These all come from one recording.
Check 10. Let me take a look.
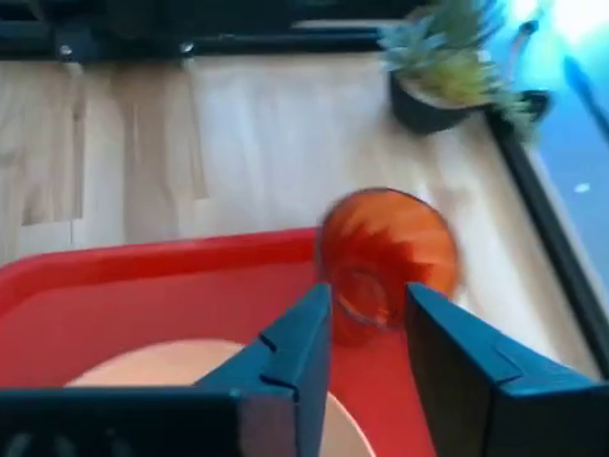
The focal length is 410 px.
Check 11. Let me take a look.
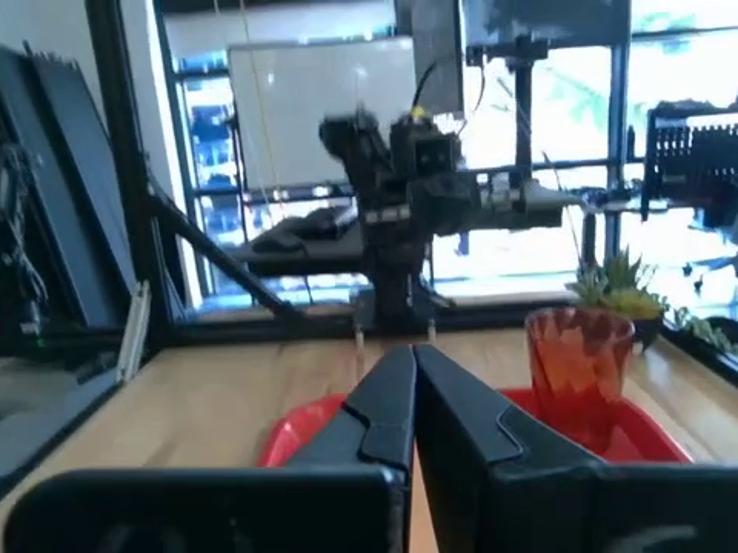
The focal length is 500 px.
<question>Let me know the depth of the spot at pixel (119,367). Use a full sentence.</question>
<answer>In this image, the depth of the spot at pixel (119,367) is roughly 65.4 centimeters.</answer>
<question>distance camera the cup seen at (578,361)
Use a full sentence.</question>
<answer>The distance between the camera and the cup seen at (578,361) comes out to 44.6 centimeters.</answer>
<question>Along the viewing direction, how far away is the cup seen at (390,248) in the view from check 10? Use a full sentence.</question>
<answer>Seen from the camera, the cup seen at (390,248) in the view from check 10 lies at a depth of 25.2 centimeters.</answer>
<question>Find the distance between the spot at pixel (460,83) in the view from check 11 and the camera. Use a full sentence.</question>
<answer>From where the picture was taken, the spot at pixel (460,83) in the view from check 11 is about 89.5 centimeters away.</answer>
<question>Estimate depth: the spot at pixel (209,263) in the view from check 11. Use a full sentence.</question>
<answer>The range from the camera to the spot at pixel (209,263) in the view from check 11 is 81.0 centimeters.</answer>
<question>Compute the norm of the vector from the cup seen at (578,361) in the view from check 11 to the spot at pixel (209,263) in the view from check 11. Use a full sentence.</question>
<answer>A straight line from the cup seen at (578,361) in the view from check 11 to the spot at pixel (209,263) in the view from check 11 would be 58.2 centimeters long.</answer>
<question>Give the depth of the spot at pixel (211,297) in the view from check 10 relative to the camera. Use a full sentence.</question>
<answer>The z-distance from the camera to the spot at pixel (211,297) in the view from check 10 is 33.6 centimeters.</answer>
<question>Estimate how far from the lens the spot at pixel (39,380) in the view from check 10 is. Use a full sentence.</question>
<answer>Seen from the camera, the spot at pixel (39,380) in the view from check 10 lies at a depth of 29.6 centimeters.</answer>
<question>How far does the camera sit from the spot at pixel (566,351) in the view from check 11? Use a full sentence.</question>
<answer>From where the picture was taken, the spot at pixel (566,351) in the view from check 11 is about 44.8 centimeters away.</answer>
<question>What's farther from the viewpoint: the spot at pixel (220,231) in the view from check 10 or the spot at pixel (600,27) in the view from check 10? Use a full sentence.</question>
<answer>Of the spot at pixel (220,231) in the view from check 10 and the spot at pixel (600,27) in the view from check 10, the more distant from the viewpoint is the spot at pixel (600,27) in the view from check 10.</answer>
